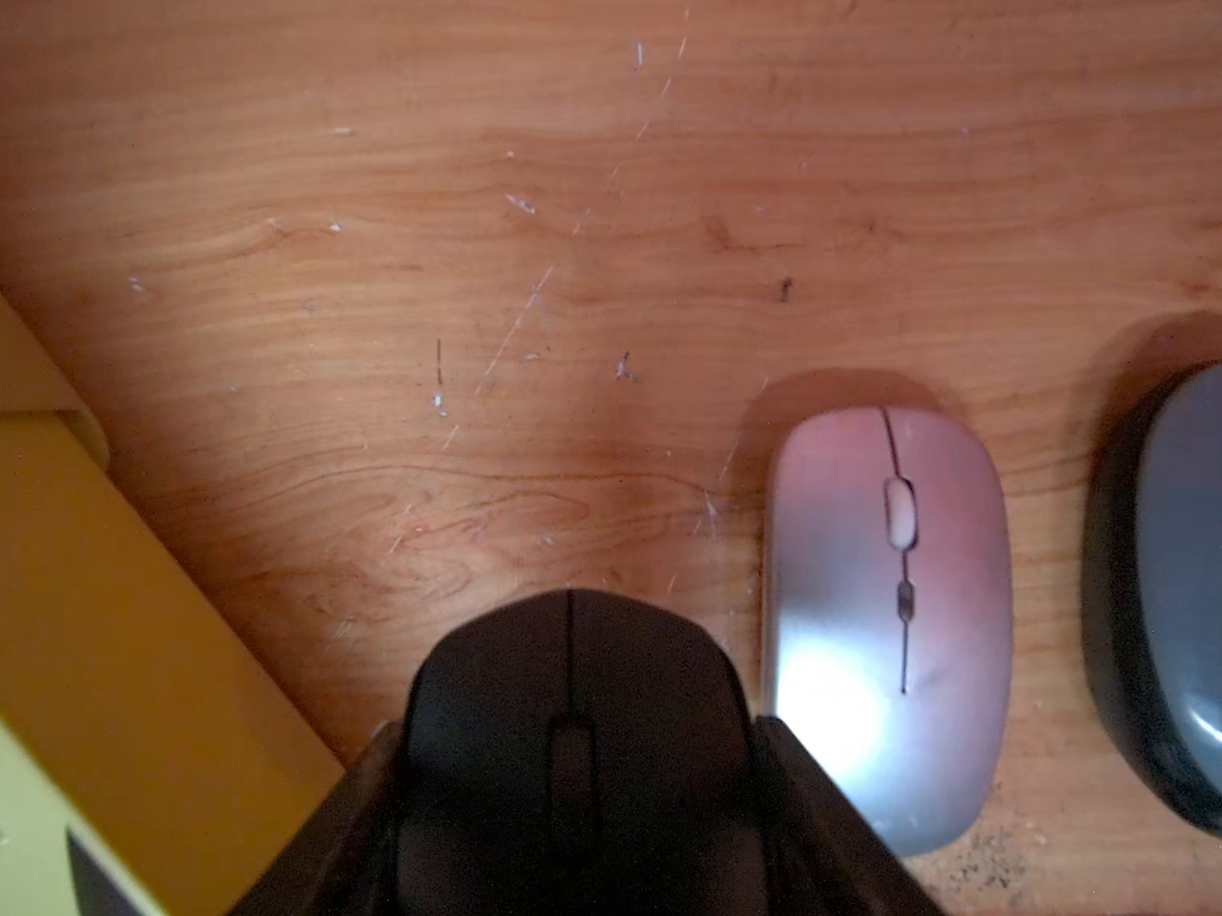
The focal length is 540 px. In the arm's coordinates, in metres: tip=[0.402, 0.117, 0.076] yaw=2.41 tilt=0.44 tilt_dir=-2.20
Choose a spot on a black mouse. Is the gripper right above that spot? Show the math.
Black mouse: at (578, 796)
Going straight down, the gripper lands at: (591, 752)
Gap right in the image: about 0.000 m
Gap up in the image: about 0.011 m, after correcting for the viewing angle (in raw pixels, the point is below the landing spot)
Image right, in the arm's axes = (cos(yaw), sin(yaw)) = (cos(2.41), sin(2.41)) = (-0.744, 0.668)
Image up, in the arm's axes = (-sin(yaw), cos(yaw)) = (-0.668, -0.744)
Move = gap right * image right + gap up * image up = 0.000 * (-0.744, 0.668) + 0.011 * (-0.668, -0.744) = (-0.007, -0.008) m
Target = tip + move = (0.402, 0.117) + (-0.007, -0.008) = (0.395, 0.109) m
Length of the move = sqrt((-0.007)^2 + (-0.008)^2) = 0.011 m
Lined up (within 0.02 m)? 0.011 < 0.02, so yes
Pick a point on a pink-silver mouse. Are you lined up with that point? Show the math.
Pink-silver mouse: at (888, 592)
Going straight down, the gripper lands at: (591, 752)
Gap right in the image: about 0.068 m
Gap up in the image: about 0.019 m
Image right, in the arm's axes = (cos(yaw), sin(yaw)) = (cos(2.41), sin(2.41)) = (-0.744, 0.668)
Image up, in the arm's axes = (-sin(yaw), cos(yaw)) = (-0.668, -0.744)
Move = gap right * image right + gap up * image up = 0.068 * (-0.744, 0.668) + 0.019 * (-0.668, -0.744) = (-0.063, 0.031) m
Target = tip + move = (0.402, 0.117) + (-0.063, 0.031) = (0.339, 0.148) m
Length of the move = sqrt((-0.063)^2 + 0.031^2) = 0.070 m
Lined up (within 0.02 m)? 0.070 >= 0.02, so no
